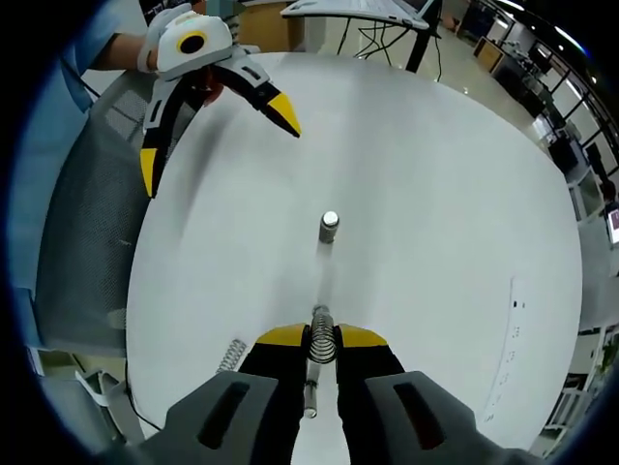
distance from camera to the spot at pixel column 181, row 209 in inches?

roughly 8.7 in

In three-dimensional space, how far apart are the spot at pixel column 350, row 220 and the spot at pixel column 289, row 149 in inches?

roughly 4.8 in

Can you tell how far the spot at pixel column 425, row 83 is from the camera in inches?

roughly 12.4 in

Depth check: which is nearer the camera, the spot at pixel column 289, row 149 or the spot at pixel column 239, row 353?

the spot at pixel column 239, row 353

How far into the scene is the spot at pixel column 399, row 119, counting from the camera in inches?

roughly 10.7 in

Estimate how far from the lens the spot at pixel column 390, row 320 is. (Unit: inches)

roughly 7.6 in

